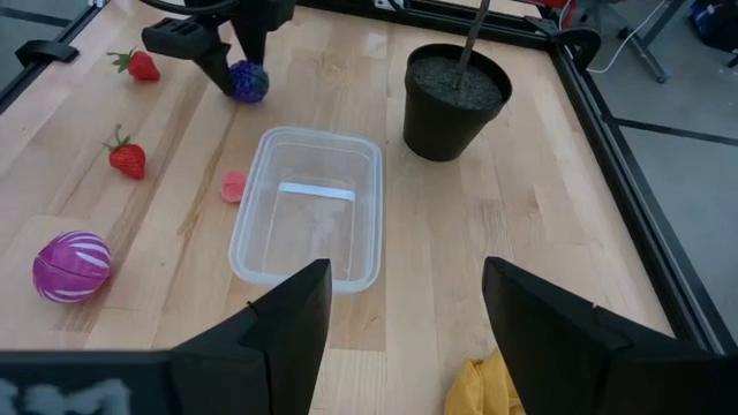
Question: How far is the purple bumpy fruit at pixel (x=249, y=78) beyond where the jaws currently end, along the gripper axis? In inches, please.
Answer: 14.5 inches

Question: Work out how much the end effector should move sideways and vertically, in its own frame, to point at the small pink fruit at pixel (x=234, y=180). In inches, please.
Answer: left by 5.8 inches; down by 1.9 inches

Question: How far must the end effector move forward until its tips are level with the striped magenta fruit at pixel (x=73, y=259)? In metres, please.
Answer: 0.147 metres

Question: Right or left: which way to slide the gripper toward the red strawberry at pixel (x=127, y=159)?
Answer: left

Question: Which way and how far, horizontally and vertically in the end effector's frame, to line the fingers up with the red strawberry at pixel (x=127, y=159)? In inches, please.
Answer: left by 9.7 inches; down by 1.0 inches

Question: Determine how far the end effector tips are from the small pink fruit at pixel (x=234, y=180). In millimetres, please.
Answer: 308 millimetres

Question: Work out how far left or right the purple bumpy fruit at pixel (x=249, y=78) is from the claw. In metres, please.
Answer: left by 0.153 metres

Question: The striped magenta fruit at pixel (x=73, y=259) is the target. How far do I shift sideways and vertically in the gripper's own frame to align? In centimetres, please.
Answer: left by 23.2 centimetres; down by 7.6 centimetres

